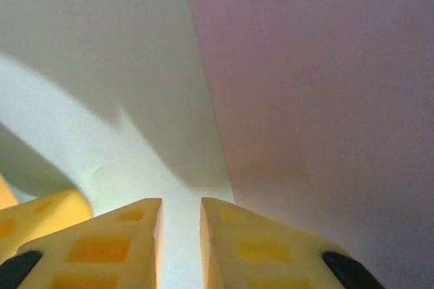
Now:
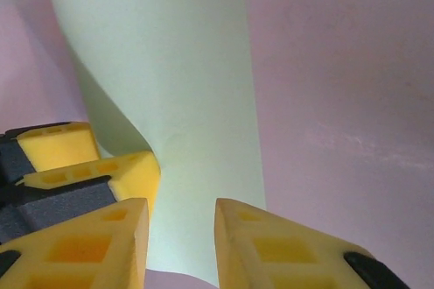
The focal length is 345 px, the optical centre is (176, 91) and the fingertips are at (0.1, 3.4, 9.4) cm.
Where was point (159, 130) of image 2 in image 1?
[82, 160]
